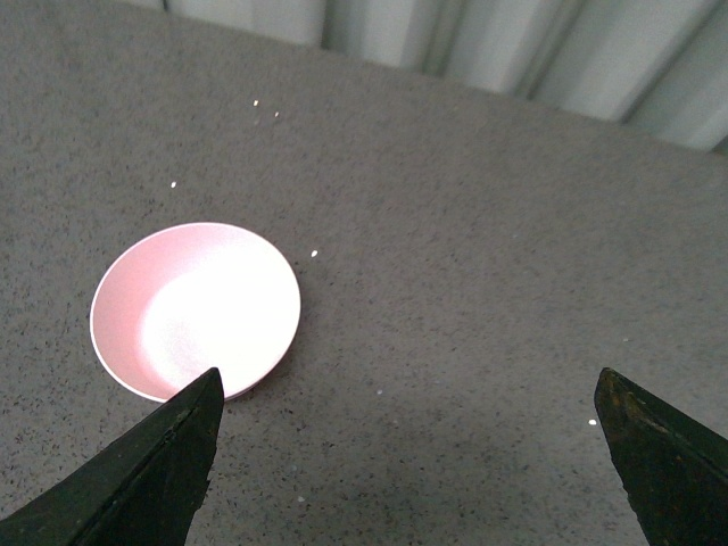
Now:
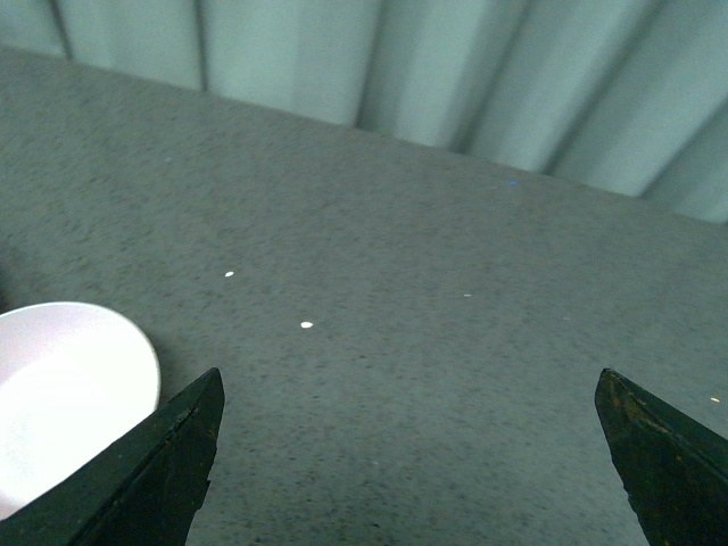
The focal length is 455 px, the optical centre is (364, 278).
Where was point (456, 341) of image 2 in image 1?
[393, 252]
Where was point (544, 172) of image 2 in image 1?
[517, 95]
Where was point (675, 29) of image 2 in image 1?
out of view
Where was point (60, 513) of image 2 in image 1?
on the gripper
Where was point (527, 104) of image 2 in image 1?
[495, 17]
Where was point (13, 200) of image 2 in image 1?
out of view
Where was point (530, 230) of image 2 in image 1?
[489, 149]
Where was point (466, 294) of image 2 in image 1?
[411, 208]
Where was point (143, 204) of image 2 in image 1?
[95, 119]
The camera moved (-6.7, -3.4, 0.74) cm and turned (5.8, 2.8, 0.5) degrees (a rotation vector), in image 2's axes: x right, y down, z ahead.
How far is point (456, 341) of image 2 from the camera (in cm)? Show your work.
Match in image 1: (393, 252)
Lens distortion: small
Corrected for the turn = (393, 252) rotated by (-5.8, -2.8, -0.5) degrees = (371, 298)
Disparity in x = 371 - 456 = -85 px
Pixels from centre = 371 - 364 = 7 px
Depth = (focal length * move right - pixels from centre * move ahead) / disparity = (455 * (-6.7) - 7 * 0.74) / (-85) = (-3048.5 - 5.18) / (-85) = -3053.68 / (-85) = 35.9 cm
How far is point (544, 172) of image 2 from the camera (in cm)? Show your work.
Match in image 1: (517, 95)
Lens distortion: small
Corrected for the turn = (517, 95) rotated by (-5.8, -2.8, -0.5) degrees = (487, 148)
Disparity in x = 487 - 544 = -57 px
Pixels from centre = 487 - 364 = 123 px
Depth = (focal length * move right - pixels from centre * move ahead) / disparity = (455 * (-6.7) - 123 * 0.74) / (-57) = (-3048.5 - 91.02) / (-57) = -3139.52 / (-57) = 55.1 cm
